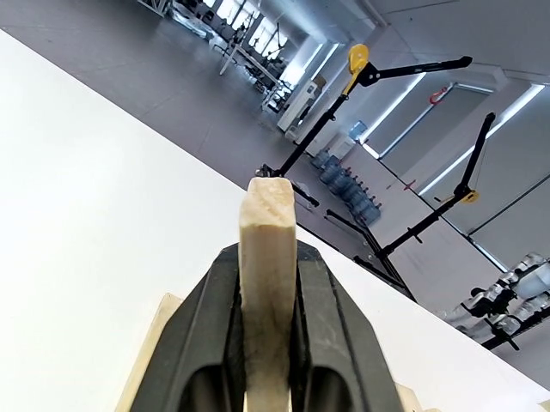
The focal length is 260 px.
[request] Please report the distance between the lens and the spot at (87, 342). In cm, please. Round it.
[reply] 16
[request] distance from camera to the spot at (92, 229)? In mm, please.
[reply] 223
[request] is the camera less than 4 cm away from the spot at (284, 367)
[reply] No
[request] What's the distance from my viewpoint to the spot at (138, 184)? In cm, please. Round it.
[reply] 30
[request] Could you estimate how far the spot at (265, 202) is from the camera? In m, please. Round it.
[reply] 0.07
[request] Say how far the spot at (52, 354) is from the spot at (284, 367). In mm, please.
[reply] 157
